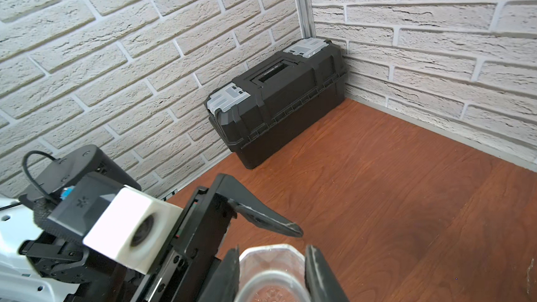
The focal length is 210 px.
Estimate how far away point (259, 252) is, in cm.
9.1
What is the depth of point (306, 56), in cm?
59.8
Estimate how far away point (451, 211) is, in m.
0.385
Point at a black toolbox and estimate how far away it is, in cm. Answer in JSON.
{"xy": [276, 99], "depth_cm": 54.1}
